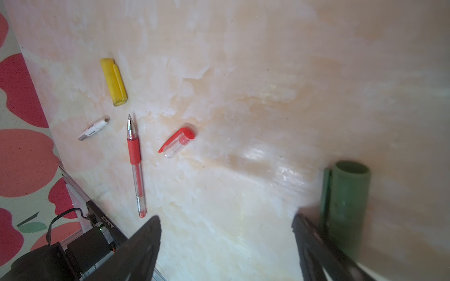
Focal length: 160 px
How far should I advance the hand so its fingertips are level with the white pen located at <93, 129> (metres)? Looks like 0.134m.
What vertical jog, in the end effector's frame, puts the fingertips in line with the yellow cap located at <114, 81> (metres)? You'd move 0.063m up.
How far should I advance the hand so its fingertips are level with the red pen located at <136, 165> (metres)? Looks like 0.084m.
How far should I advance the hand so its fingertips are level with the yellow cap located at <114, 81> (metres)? Looks like 0.096m.
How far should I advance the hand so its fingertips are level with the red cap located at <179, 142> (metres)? Looks like 0.049m.
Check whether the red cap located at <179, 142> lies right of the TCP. no
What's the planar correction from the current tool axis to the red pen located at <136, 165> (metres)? The gripper should go 0.105m left and 0.022m down.
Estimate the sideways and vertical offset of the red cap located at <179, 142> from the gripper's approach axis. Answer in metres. Shift 0.039m left and 0.026m up.
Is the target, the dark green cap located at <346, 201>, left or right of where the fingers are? Going by the photo, right.
